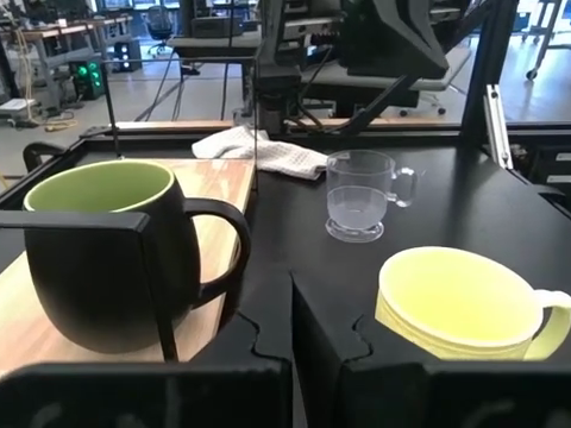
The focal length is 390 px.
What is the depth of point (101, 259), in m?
0.211
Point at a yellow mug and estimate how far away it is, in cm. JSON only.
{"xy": [458, 303], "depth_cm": 25.3}
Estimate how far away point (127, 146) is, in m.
0.762
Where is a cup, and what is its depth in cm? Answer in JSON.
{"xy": [93, 266], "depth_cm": 21.2}
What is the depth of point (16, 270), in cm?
35.7
